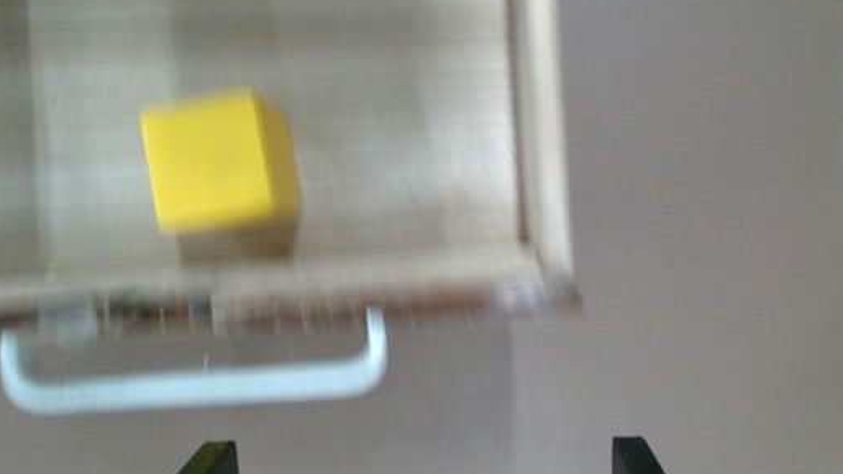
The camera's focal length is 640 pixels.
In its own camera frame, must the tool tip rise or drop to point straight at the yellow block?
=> up
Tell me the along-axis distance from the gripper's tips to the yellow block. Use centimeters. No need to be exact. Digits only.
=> 10
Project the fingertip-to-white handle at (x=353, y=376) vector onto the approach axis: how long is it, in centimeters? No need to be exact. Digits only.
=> 11
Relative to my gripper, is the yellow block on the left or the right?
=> left
